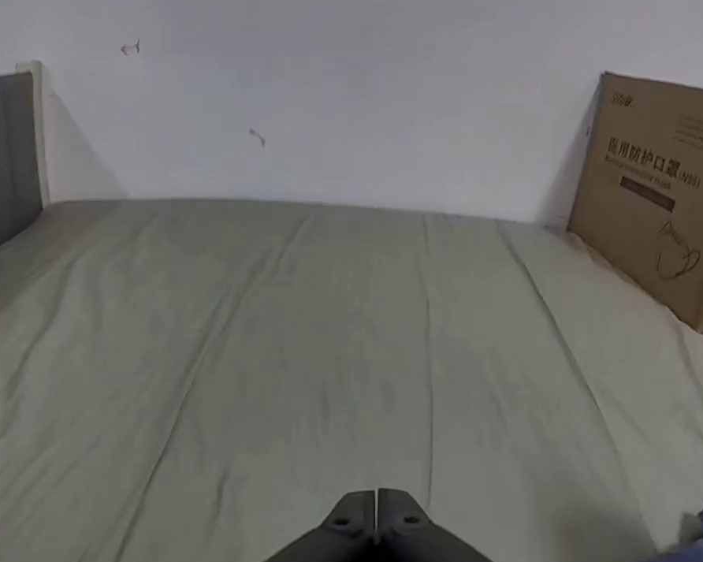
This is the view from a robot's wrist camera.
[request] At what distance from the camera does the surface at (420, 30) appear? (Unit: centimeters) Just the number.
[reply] 100.0
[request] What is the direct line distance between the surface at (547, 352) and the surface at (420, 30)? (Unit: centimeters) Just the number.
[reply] 83.6
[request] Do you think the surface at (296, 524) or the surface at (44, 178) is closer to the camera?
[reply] surface at (296, 524)
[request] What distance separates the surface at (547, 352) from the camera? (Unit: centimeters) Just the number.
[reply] 60.7
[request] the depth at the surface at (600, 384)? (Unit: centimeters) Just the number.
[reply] 54.6
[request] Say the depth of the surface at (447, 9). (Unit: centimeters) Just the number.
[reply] 97.9
